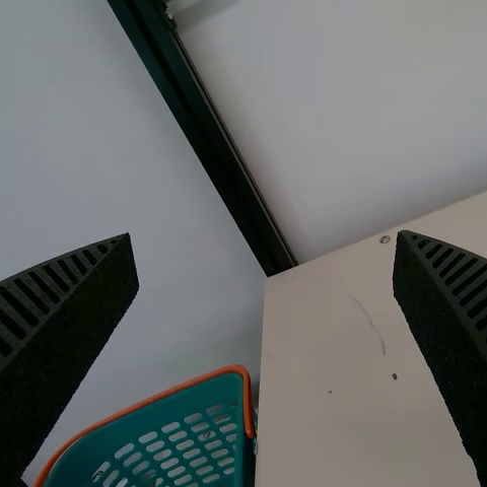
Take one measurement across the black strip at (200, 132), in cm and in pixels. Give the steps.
Actual span ≈ 4.5 cm
Endpoints: (189, 139), (221, 121)
Apparent span = √((221 - 189)² + (139 - 121)²) = 37 px
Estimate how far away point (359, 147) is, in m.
0.519
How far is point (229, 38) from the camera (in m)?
0.452
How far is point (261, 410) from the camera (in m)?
0.367
